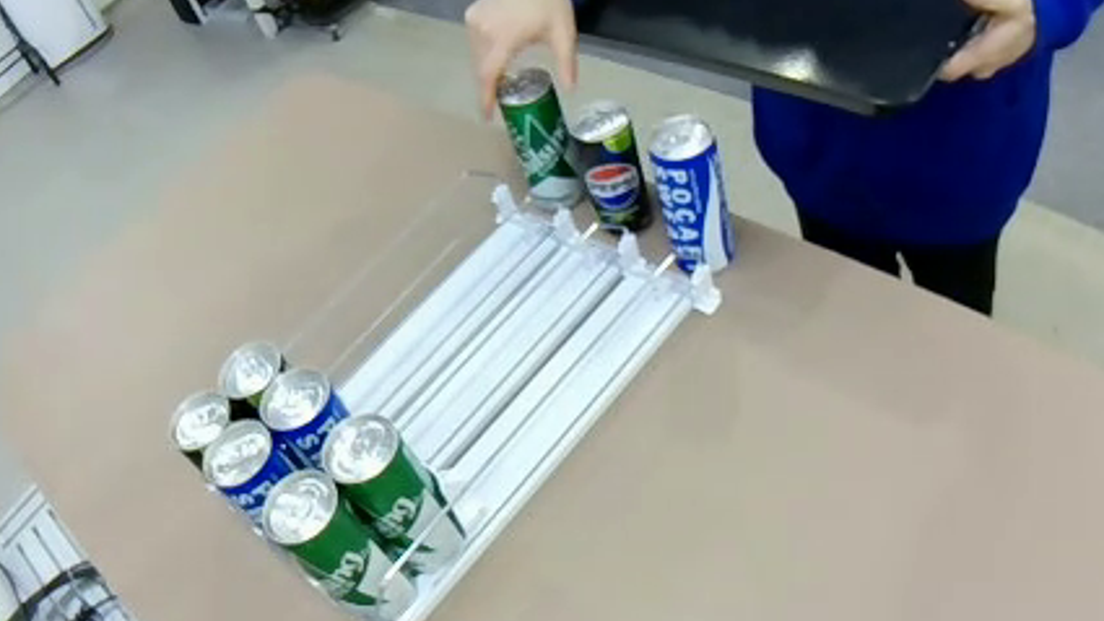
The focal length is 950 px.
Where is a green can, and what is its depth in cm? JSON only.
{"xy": [372, 466], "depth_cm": 56.8}
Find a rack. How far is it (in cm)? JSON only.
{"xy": [523, 320], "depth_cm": 79.3}
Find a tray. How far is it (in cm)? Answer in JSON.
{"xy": [840, 11], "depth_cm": 73.8}
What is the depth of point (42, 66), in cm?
354.0
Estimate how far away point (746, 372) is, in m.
0.71
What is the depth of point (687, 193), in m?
0.70
